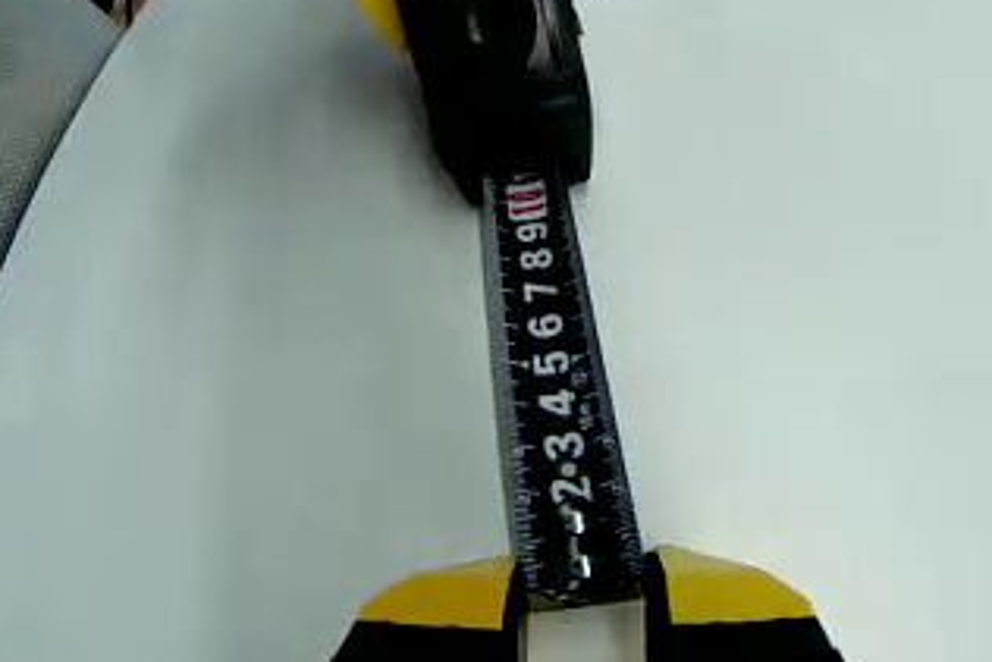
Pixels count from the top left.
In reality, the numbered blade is 23 millimeters wide.
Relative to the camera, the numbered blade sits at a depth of 113 millimeters.
